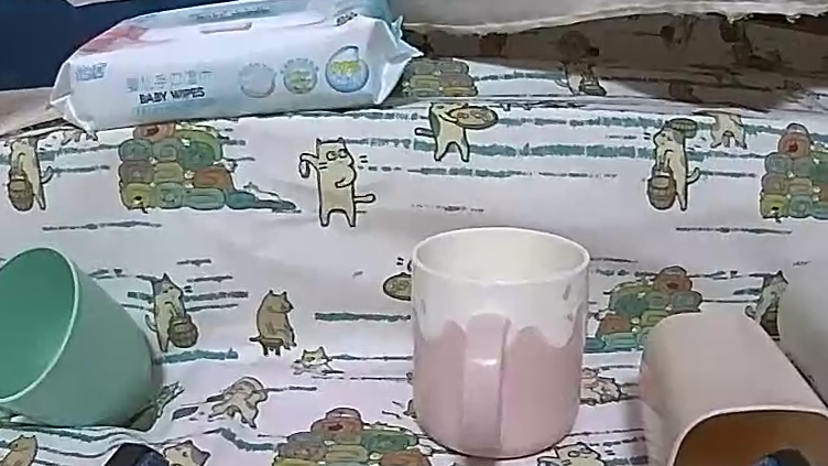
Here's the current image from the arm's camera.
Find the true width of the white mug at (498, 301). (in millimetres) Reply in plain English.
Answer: My estimate is 76 millimeters.
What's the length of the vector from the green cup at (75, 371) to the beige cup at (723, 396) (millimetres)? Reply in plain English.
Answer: Roughly 300 millimeters in a straight line.
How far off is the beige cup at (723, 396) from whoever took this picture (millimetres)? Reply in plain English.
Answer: Maybe 232 millimeters.
